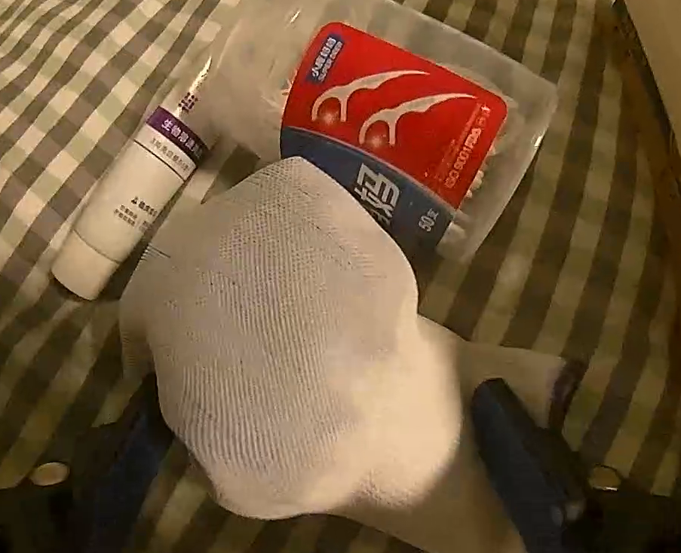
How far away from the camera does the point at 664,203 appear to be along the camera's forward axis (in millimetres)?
131

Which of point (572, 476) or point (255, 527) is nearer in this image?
point (572, 476)

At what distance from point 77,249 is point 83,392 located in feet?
0.148

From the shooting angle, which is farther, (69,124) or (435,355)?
(69,124)

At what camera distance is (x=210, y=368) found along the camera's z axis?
0.087 m

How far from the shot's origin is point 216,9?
0.168 metres

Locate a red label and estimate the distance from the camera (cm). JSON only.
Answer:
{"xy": [388, 114], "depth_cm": 10.0}

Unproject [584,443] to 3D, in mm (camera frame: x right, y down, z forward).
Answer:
(67, 46, 110)

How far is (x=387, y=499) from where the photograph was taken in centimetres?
9.3

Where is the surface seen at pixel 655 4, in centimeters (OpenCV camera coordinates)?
(11.4, -9.6, 11.7)

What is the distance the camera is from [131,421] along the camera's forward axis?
0.083 m

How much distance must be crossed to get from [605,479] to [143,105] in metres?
0.186

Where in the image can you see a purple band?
[176,132]

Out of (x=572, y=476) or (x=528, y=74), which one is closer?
(x=572, y=476)

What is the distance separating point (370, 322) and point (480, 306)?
0.162ft

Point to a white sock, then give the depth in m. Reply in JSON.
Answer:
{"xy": [298, 355], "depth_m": 0.087}

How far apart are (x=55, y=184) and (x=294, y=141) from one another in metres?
0.097

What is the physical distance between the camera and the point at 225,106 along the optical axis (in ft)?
0.390

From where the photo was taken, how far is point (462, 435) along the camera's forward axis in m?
0.098

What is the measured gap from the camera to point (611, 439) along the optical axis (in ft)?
0.358
